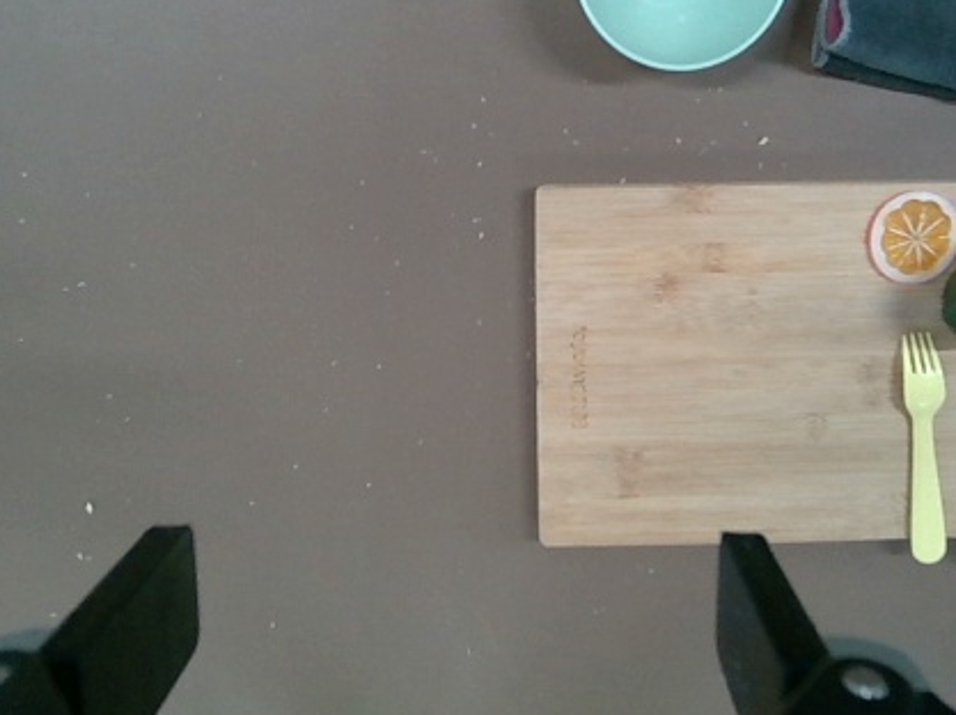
Please find the distance between the wooden cutting board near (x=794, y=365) and the gripper's fingertips. In cm, please. Answer: 43.5
